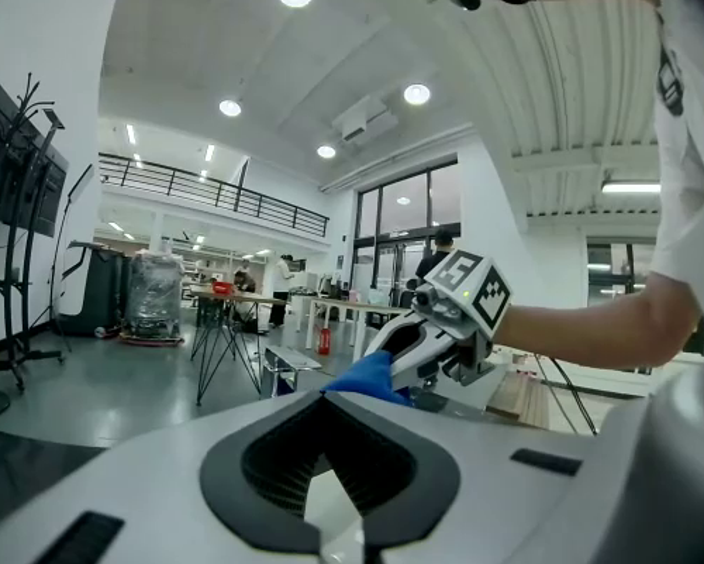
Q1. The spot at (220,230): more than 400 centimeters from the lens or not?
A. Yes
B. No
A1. A

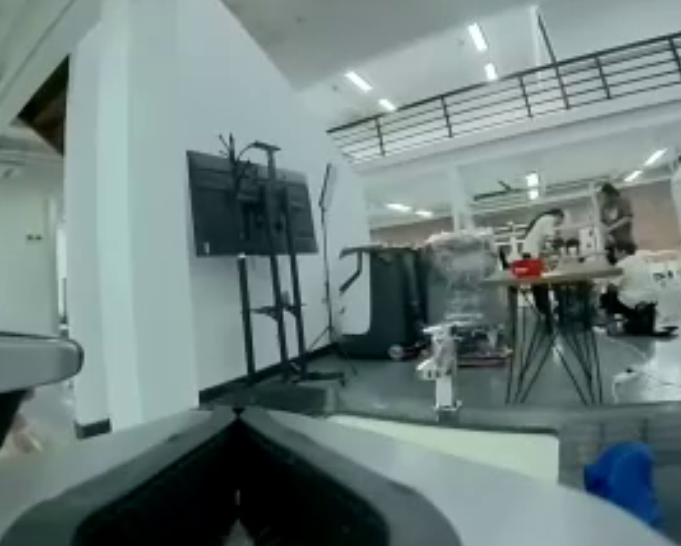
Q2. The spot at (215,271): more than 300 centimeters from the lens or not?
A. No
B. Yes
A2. A

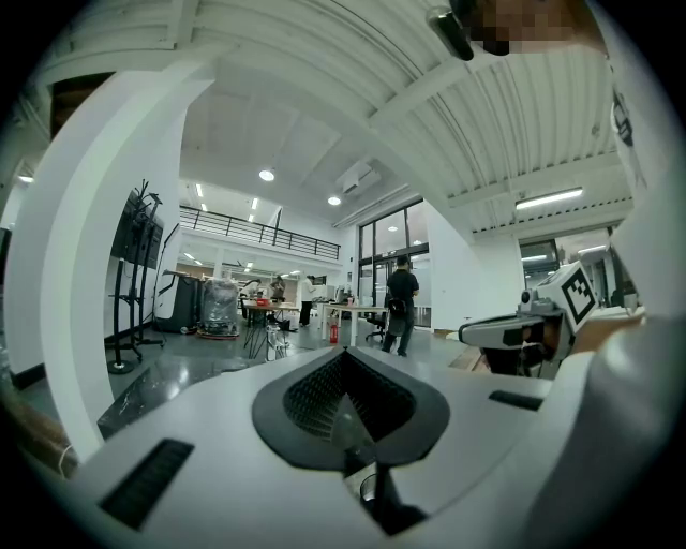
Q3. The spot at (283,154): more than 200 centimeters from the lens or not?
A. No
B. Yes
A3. B

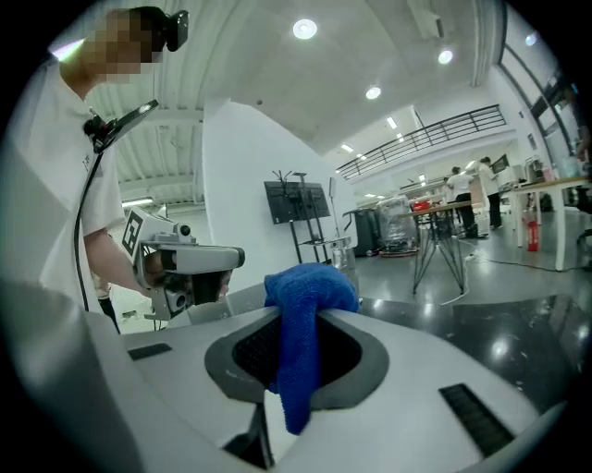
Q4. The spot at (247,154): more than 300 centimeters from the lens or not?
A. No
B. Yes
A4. A

